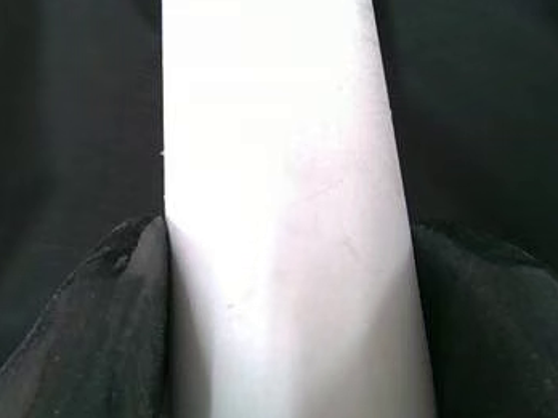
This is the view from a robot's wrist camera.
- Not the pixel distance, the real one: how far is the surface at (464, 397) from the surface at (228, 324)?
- 1.1 inches
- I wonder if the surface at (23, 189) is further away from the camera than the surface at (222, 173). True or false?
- True
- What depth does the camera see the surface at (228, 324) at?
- 3.1 inches
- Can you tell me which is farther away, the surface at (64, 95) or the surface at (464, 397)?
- The surface at (64, 95)
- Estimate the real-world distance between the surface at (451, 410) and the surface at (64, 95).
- 3.8 inches
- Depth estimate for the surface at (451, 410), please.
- 3.1 inches
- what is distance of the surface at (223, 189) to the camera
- 3.4 inches
